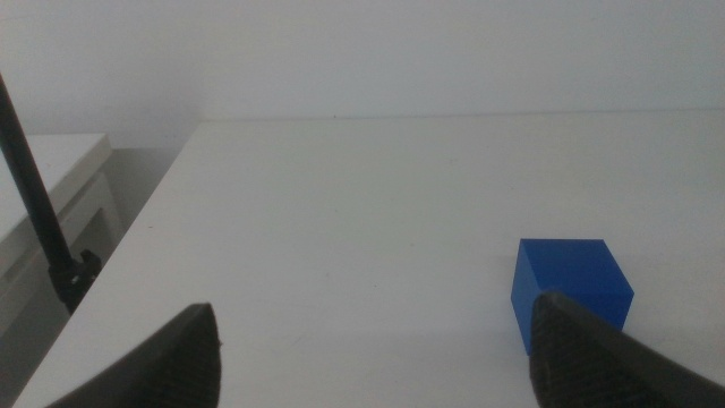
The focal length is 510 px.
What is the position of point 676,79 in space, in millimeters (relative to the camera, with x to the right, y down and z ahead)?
(364, -144, 596)

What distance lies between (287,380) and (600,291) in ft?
0.61

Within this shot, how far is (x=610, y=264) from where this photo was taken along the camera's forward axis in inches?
11.75

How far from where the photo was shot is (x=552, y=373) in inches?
4.23

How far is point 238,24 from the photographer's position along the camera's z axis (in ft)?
1.88

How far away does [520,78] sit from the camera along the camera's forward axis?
1.964ft

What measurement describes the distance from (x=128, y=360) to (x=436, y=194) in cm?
40.4

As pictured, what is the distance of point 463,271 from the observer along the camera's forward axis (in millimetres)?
383

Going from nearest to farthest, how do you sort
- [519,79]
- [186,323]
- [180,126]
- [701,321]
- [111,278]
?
1. [186,323]
2. [701,321]
3. [111,278]
4. [519,79]
5. [180,126]

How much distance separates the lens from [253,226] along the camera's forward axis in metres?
0.44

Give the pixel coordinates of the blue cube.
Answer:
(571, 290)

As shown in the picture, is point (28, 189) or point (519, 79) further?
point (519, 79)

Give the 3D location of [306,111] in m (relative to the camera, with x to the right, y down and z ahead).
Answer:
(-0.067, -0.113, 0.625)

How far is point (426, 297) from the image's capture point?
1.183 ft

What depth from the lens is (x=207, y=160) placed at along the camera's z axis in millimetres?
555

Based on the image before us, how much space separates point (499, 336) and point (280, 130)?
38.1 cm

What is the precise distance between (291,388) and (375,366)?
5.1 cm
